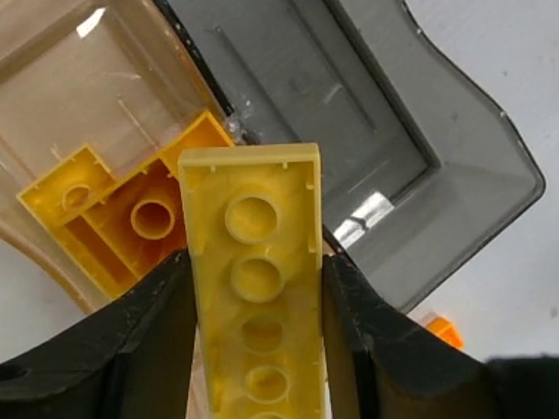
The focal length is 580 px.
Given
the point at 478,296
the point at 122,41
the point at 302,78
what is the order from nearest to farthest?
the point at 122,41 < the point at 302,78 < the point at 478,296

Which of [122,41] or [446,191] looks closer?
[122,41]

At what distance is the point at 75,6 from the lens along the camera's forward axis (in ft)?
0.71

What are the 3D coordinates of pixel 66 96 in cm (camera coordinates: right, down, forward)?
(-8.2, -4.4, 22.2)

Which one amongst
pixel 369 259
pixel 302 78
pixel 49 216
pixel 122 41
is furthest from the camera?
pixel 369 259

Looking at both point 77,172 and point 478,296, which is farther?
point 478,296

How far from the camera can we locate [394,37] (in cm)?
25.5

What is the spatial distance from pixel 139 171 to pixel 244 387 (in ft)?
0.23

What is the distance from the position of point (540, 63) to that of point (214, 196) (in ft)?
0.71

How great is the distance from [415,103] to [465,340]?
12.4 centimetres

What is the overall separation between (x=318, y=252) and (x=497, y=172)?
7.03 inches

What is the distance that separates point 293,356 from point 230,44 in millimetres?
138

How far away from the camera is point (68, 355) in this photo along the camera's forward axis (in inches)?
3.26

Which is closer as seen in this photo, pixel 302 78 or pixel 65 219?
pixel 65 219

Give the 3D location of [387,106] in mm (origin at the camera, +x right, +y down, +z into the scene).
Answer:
(49, -47, 260)

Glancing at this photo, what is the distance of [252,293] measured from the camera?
13.9 centimetres

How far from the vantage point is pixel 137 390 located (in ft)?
0.28

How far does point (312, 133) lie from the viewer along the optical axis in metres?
0.25

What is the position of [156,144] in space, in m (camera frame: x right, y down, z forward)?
(-0.050, -0.026, 0.233)

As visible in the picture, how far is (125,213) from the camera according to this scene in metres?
0.18

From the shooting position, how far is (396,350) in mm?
83

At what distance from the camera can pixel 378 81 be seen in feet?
0.84

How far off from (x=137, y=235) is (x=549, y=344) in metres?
0.24
